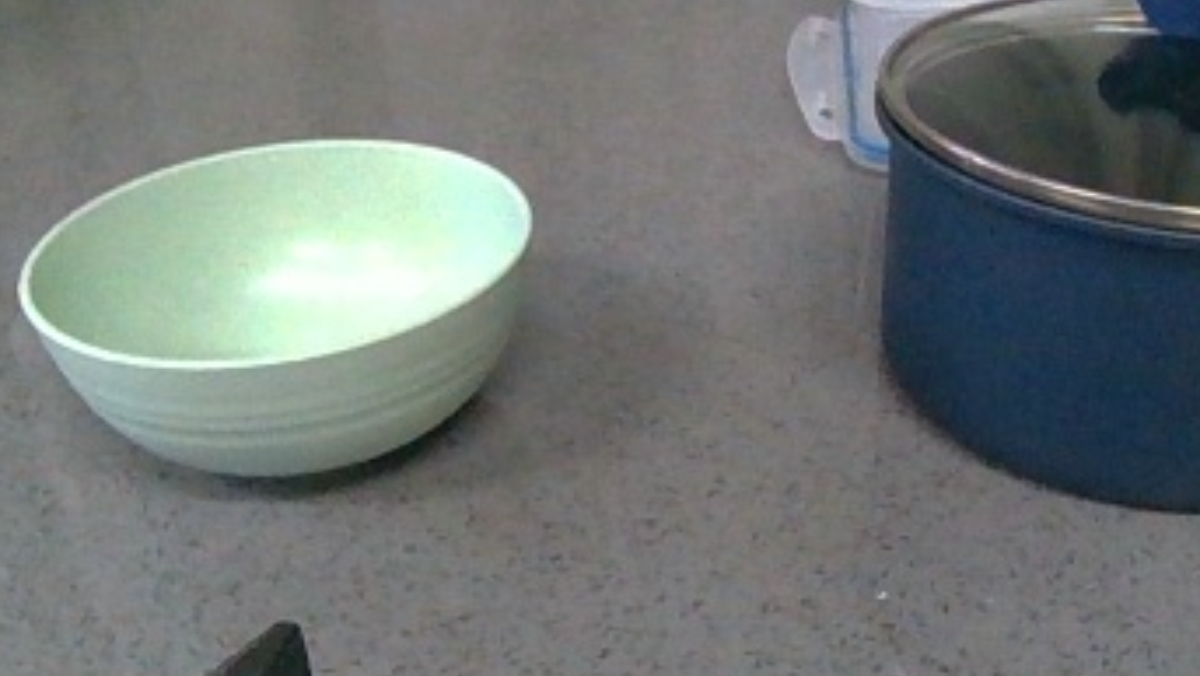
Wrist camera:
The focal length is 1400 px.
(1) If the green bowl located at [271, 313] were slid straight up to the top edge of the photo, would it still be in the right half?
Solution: No.
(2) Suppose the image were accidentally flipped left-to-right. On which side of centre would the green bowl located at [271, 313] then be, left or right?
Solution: Right.
